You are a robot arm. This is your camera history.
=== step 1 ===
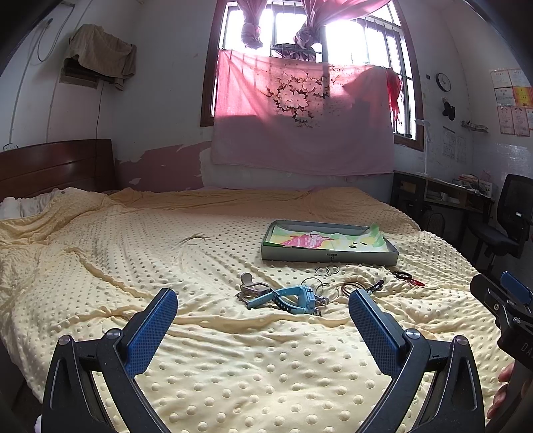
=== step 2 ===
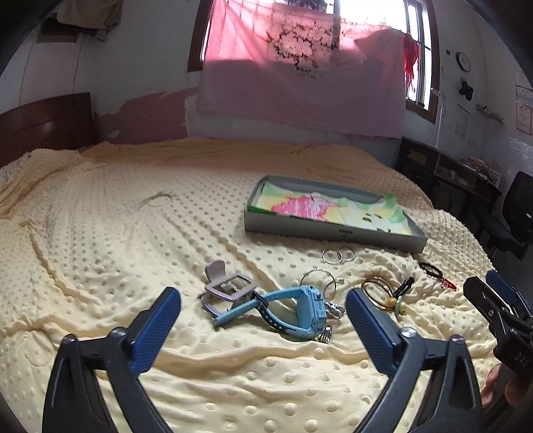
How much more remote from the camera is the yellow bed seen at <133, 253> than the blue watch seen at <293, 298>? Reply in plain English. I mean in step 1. Roughly 8.8 cm farther from the camera.
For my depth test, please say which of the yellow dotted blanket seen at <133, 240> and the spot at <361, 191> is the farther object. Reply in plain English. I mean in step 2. The farther one is the spot at <361, 191>.
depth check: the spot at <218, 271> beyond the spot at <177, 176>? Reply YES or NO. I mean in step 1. NO
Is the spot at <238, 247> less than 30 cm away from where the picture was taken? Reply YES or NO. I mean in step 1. NO
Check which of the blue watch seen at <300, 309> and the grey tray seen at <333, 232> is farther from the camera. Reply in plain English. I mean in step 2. The grey tray is the farther one.
